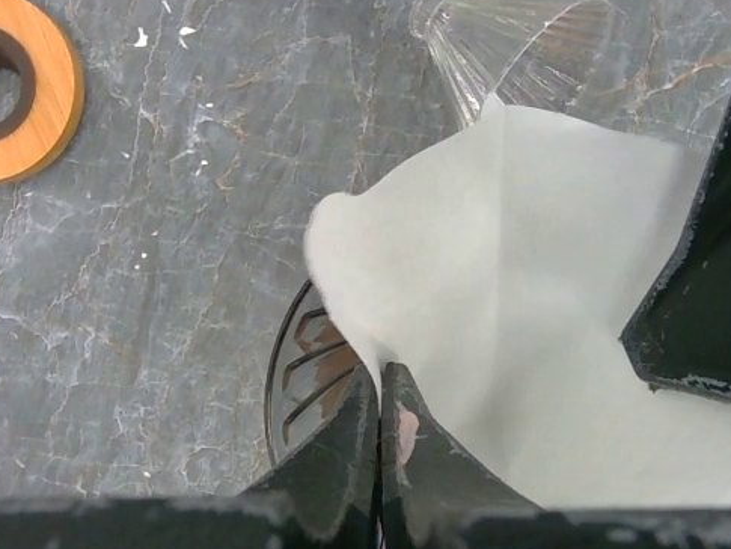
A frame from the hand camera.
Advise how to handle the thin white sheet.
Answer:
Pinch it lightly by the edge and move it slowly so it doesn't tear or crumple.
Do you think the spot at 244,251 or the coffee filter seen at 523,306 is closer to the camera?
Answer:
The coffee filter seen at 523,306.
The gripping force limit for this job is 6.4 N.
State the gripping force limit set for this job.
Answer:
6.4 N
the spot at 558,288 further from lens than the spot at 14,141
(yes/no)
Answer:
No.
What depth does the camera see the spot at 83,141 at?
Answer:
366 millimeters.
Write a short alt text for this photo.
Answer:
A gripper's dark jaws pinch the edge of a thin white sheet above a grey, veined surface.
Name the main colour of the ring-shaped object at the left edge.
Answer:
Orange-brown, like wood
